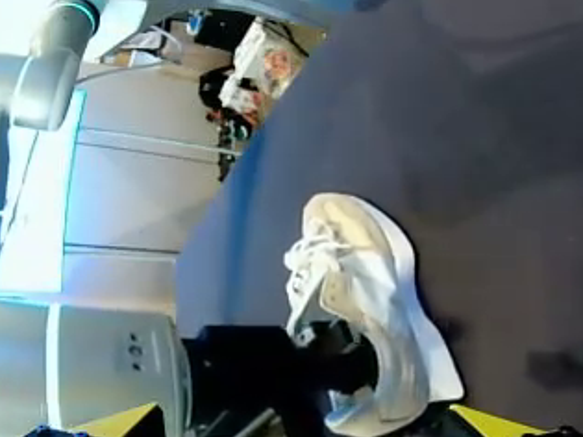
**Question:** Need the closer of the point at (317, 165) and the point at (110, 60) to the camera.
A. the point at (317, 165)
B. the point at (110, 60)
**Answer:** A

**Question:** What's the range from the camera to the point at (558, 156)?
A. 0.40 metres
B. 0.93 metres
C. 0.26 metres
D. 0.61 metres
**Answer:** C

**Question:** What's the camera depth reading for the point at (167, 223)?
A. 1.34 metres
B. 2.53 metres
C. 0.71 metres
D. 4.76 metres
**Answer:** B

**Question:** The point at (71, 204) is less than 1 metre from camera, true?
A. No
B. Yes
**Answer:** A

**Question:** How far is the point at (71, 80) from me, looking through this camera?
A. 0.94 metres
B. 0.55 metres
**Answer:** B

**Question:** i need the depth for the point at (448, 91)
A. 0.37 metres
B. 0.75 metres
C. 0.19 metres
**Answer:** A

